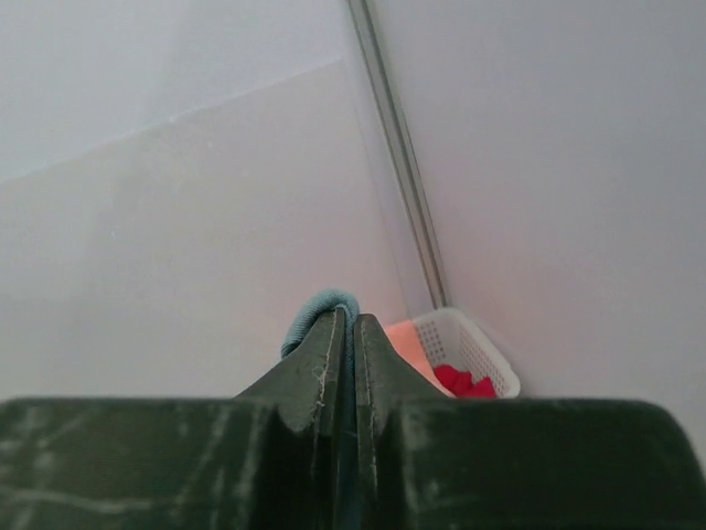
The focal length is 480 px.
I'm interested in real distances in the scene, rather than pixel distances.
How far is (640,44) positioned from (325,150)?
19.89 inches

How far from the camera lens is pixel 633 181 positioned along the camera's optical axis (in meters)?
0.362

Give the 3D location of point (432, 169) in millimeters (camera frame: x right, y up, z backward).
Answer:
(121, 144, -722)

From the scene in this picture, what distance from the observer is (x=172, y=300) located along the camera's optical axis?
77.0 cm

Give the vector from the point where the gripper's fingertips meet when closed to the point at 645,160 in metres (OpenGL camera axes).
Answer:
(0.214, 0.093, -0.192)

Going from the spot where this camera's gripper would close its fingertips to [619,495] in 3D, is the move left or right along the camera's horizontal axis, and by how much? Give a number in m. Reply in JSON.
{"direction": "right", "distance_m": 0.019}

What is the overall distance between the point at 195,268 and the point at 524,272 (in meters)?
0.495

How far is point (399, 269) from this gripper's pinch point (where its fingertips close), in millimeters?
733

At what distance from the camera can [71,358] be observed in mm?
754

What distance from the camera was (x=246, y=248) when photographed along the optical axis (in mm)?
776

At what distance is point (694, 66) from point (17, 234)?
0.783 m

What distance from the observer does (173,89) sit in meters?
0.662

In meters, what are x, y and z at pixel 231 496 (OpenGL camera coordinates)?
(-0.008, -0.015, -0.031)

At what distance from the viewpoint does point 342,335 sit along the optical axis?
12.0 cm

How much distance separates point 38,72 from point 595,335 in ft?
2.428

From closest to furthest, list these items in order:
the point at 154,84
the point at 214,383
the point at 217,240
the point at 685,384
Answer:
the point at 685,384, the point at 154,84, the point at 217,240, the point at 214,383

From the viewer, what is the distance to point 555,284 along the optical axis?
528 mm

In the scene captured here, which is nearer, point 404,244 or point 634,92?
point 634,92

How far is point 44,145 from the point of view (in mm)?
641

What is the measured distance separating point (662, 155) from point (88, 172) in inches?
26.76

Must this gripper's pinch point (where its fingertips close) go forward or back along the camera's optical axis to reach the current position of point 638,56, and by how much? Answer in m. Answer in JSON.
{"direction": "forward", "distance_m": 0.164}

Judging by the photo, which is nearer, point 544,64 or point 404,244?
point 544,64

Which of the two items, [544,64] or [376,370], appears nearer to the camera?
[376,370]

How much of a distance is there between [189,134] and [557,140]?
0.501m

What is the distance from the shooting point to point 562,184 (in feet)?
1.461

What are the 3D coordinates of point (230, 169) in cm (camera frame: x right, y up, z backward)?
(-18.6, 14.4, -72.3)

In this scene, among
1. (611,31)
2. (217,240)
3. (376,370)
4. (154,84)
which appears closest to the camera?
(376,370)
